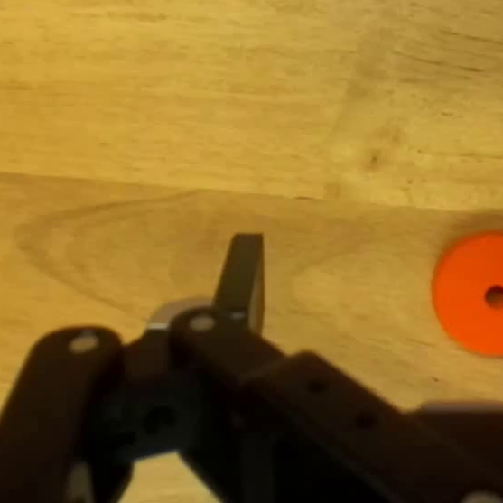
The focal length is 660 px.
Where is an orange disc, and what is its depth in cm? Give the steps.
Position in the image: (496, 328)
Endpoints: (495, 231), (495, 356)
Size in pixels = 356 - 231 = 125 px
Physical size ~ 3.7 cm
Distance from the camera = focal length * physical size / size in pixels = 660 * 3.7 / 125 = 19.5 cm
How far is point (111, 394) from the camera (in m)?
0.10
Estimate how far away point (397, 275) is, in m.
0.21
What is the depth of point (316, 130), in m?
0.21
